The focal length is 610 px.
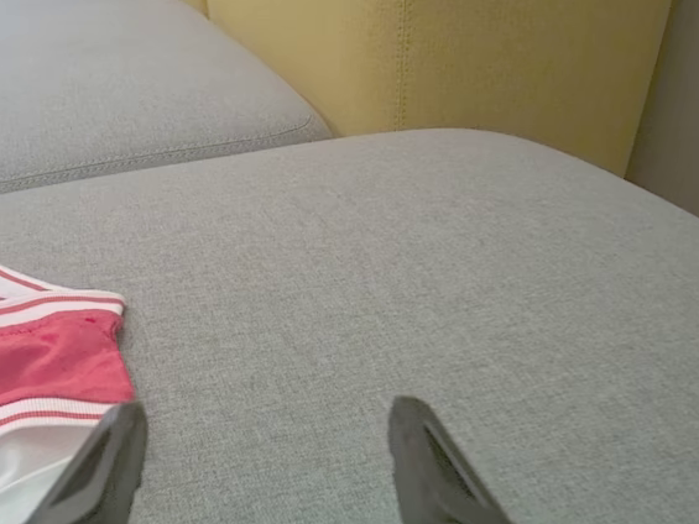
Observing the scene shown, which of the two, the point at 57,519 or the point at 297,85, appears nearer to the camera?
the point at 57,519

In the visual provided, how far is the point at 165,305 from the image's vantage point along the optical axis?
0.866 ft

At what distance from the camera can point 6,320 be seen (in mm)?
234

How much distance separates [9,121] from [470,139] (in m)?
0.47

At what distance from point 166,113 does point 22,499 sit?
0.54 m

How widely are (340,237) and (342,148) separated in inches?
6.39

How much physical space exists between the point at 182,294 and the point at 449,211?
0.16 meters

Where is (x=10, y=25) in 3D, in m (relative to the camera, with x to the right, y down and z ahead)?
(-0.660, -0.465, 1.189)

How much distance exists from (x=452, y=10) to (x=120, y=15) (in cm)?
80.3

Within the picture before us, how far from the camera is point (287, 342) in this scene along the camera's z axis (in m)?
0.24

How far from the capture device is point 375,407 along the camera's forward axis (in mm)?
216

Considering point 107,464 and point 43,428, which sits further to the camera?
point 43,428

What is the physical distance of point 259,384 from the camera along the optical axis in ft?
0.73

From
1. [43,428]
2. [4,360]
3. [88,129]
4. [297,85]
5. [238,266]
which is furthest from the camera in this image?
[297,85]

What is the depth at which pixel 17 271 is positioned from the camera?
11.35 inches

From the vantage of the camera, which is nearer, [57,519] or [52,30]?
[57,519]

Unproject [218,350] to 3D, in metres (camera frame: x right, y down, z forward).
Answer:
(-0.052, 0.035, 0.238)

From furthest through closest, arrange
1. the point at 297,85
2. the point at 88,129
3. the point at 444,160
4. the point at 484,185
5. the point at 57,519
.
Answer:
1. the point at 297,85
2. the point at 88,129
3. the point at 444,160
4. the point at 484,185
5. the point at 57,519

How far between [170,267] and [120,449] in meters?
0.21

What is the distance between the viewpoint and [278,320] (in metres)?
0.26

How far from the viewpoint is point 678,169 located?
0.71 m

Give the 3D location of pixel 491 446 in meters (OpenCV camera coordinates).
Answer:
(0.048, 0.062, 0.205)

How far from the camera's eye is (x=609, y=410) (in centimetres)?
22.3
